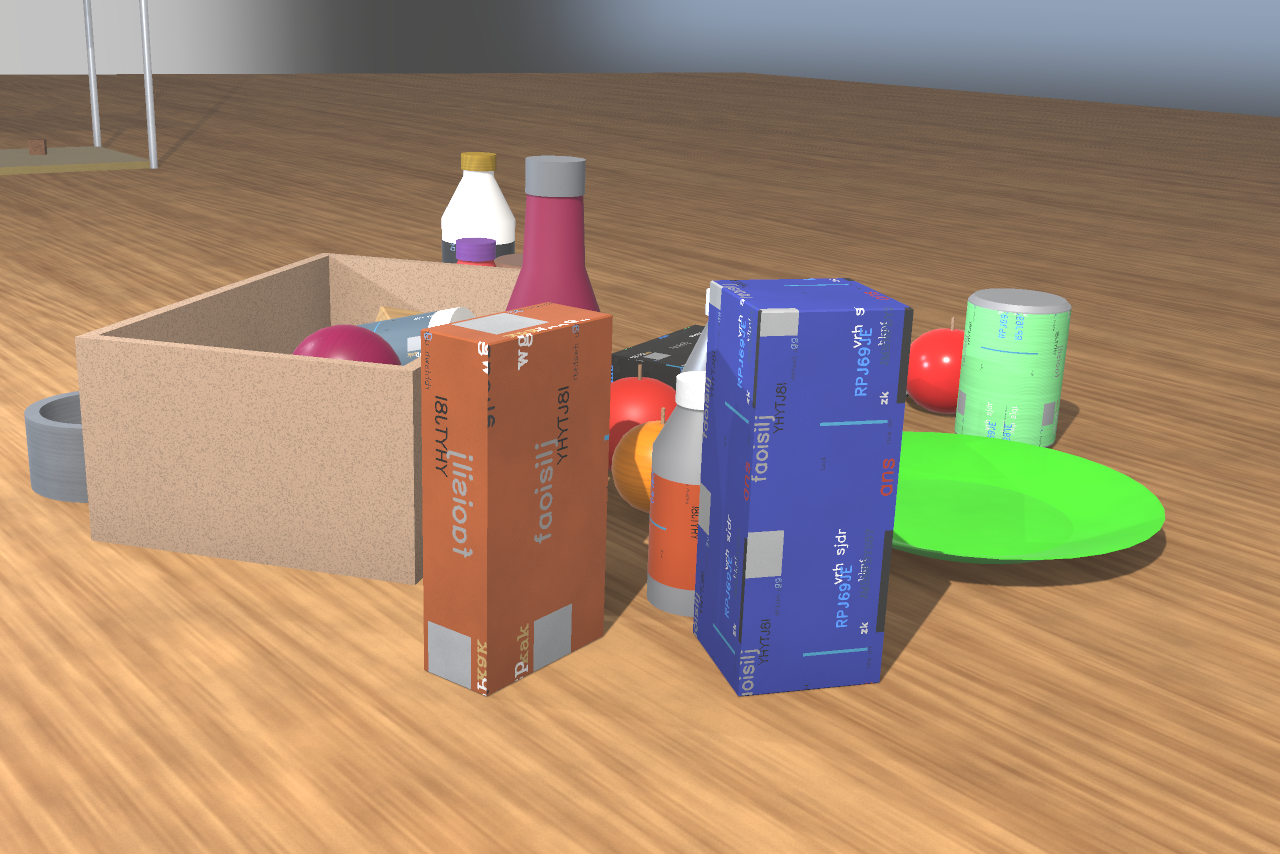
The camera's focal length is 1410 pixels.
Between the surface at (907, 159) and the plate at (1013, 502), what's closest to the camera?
plate at (1013, 502)

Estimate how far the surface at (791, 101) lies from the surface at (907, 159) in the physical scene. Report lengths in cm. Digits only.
192.0

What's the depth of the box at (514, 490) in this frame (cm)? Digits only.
63.1

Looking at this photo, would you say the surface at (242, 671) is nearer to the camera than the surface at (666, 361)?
Yes.

